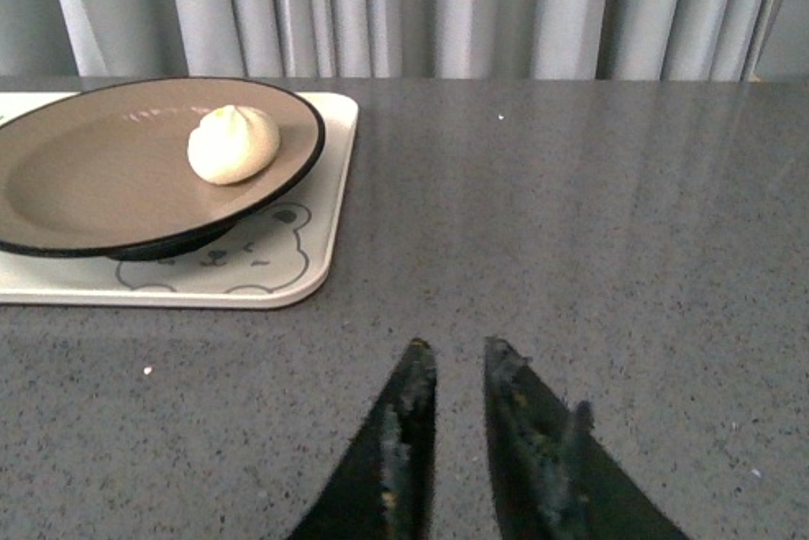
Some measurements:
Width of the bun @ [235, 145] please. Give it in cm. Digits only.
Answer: 6.1
